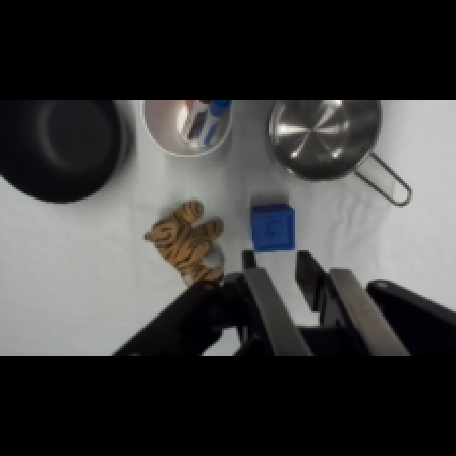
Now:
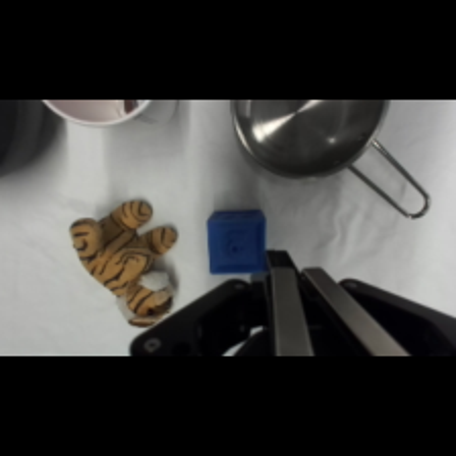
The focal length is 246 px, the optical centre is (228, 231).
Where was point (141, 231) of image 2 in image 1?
[195, 224]
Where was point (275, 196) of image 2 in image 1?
[297, 193]
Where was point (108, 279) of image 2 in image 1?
[180, 261]
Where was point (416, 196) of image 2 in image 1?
[402, 190]
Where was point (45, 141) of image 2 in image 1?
[121, 159]
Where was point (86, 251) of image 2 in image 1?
[167, 241]
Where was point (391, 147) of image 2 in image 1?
[384, 153]
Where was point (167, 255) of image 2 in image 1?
[216, 241]
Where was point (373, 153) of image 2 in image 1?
[370, 160]
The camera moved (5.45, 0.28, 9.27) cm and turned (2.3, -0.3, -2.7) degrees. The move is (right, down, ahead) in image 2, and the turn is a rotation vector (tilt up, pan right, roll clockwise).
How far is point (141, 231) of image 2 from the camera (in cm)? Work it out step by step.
In image 1: (195, 224)
Lens distortion: small
Without the rotation = (195, 224) rotated by (-2.3, 0.3, 2.7) degrees = (196, 232)
Shift in x = 196 - 141 = 55 px
Pixels from centre = 196 - 228 = -32 px
Depth = (focal length × move right - pixels from centre × move ahead) / shift = (246 × 5.45 - (-32) × 9.27) / 55 = (1340.7 - (-296.64)) / 55 = 1637.34 / 55 = 29.8 cm
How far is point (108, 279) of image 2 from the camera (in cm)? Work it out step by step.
In image 1: (180, 261)
Lens distortion: small
Without the rotation = (180, 261) rotated by (-2.3, 0.3, 2.7) degrees = (179, 269)
Shift in x = 179 - 108 = 71 px
Pixels from centre = 179 - 228 = -49 px
Depth = (focal length × move right - pixels from centre × move ahead) / shift = (246 × 5.45 - (-49) × 9.27) / 71 = (1340.7 - (-454.23)) / 71 = 1794.93 / 71 = 25.3 cm
